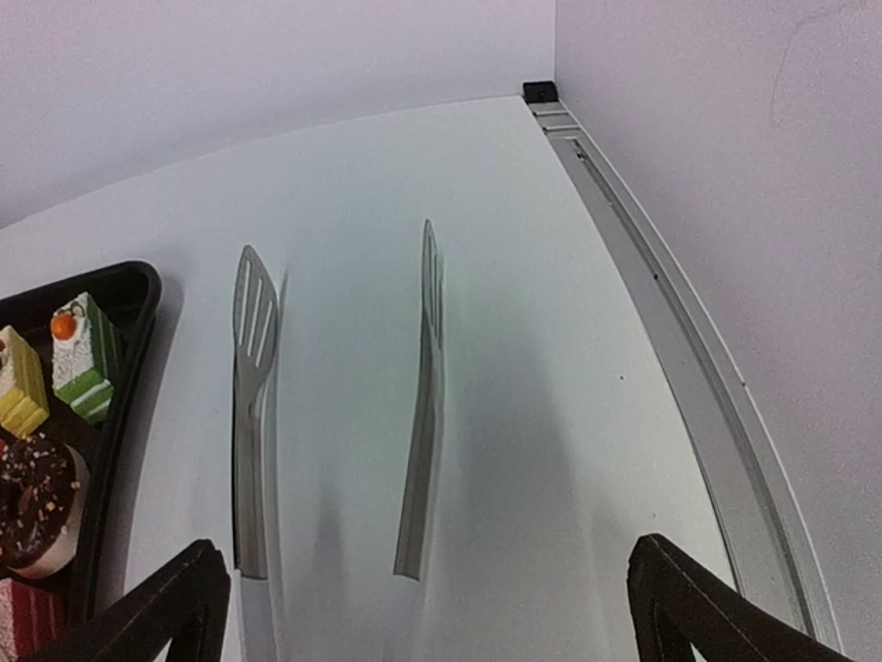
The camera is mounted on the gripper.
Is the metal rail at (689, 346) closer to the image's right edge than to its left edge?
yes

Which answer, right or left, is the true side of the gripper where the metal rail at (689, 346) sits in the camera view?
right

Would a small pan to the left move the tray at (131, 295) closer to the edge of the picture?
no

